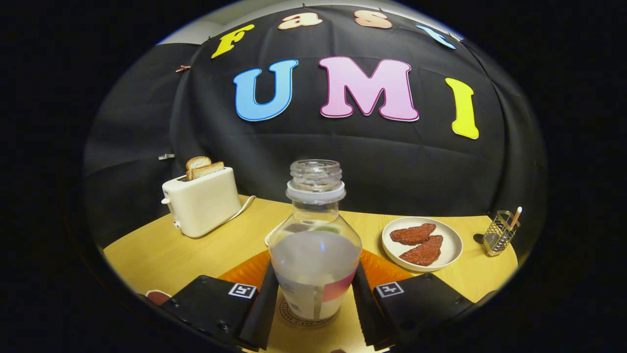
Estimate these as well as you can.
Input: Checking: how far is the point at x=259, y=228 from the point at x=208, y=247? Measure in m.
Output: 0.147 m
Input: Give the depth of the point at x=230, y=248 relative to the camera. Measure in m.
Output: 0.285 m
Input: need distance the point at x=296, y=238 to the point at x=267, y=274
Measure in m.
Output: 0.044 m
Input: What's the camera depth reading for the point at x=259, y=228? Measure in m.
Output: 0.370 m
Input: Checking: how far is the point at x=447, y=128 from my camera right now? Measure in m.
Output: 0.390 m
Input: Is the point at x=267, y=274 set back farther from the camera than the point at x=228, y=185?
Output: no
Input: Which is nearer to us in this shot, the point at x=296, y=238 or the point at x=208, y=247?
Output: the point at x=296, y=238
